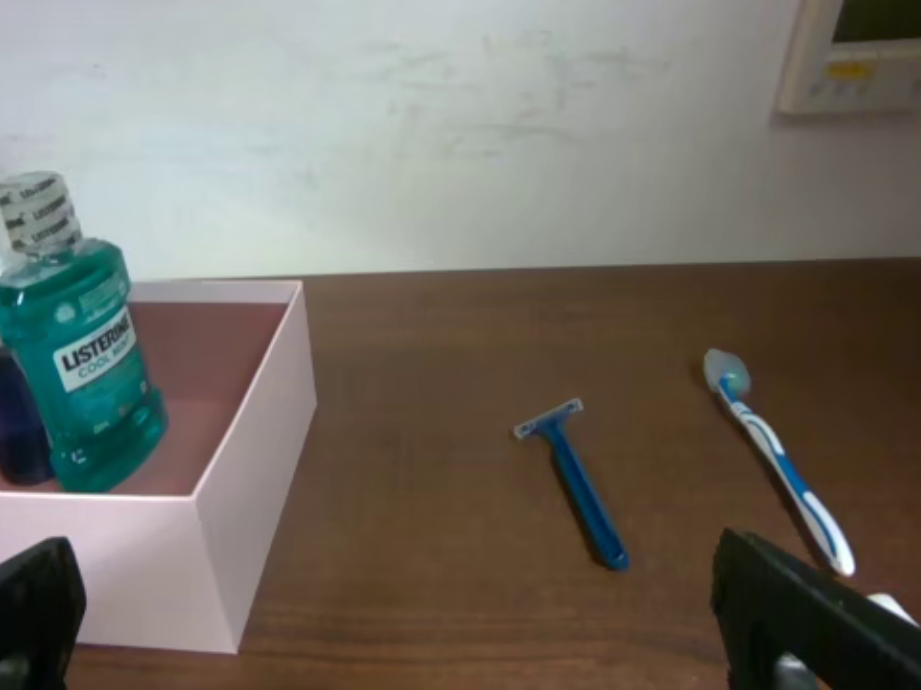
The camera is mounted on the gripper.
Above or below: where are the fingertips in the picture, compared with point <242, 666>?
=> Above.
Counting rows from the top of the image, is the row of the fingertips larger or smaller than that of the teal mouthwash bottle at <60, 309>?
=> Larger.
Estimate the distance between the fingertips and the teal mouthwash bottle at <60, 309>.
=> About 10.4 in.
